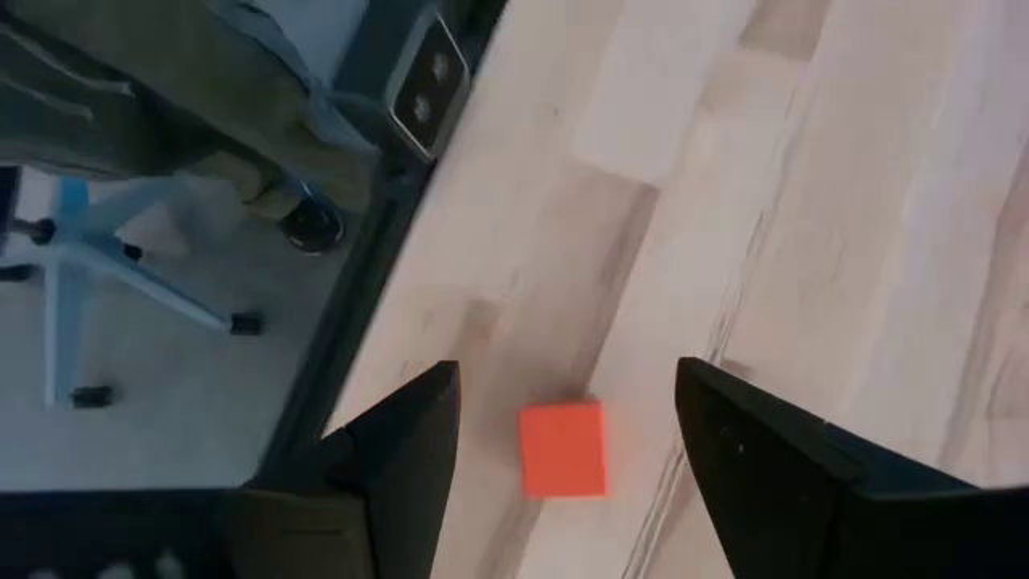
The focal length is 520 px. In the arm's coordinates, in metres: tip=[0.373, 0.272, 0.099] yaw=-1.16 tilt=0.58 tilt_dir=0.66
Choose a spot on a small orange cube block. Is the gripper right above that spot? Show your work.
Small orange cube block: pixel (558, 427)
Where the gripper would land: (593, 386)
Offset right in the picture ≈ -0.010 m
Offset up in the picture ≈ -0.014 m
Picture right, in the arm's axes = (cos(yaw), sin(yaw)) = (cos(-1.16), sin(-1.16)) = (0.399, -0.917)
Picture up, in the arm's axes = (-sin(yaw), cos(yaw)) = (0.917, 0.399)
Move = offset right × picture right + offset up × picture up = -0.010 × (0.399, -0.917) + (-0.014) × (0.917, 0.399) = (-0.017, 0.004) m
Goal = tip + move = (0.373, 0.272) + (-0.017, 0.004) = (0.356, 0.276) m
Distance to move = √((-0.017)² + 0.004²) = 0.017 m
Lined up (within 0.02 m)? 0.017 < 0.02, so yes
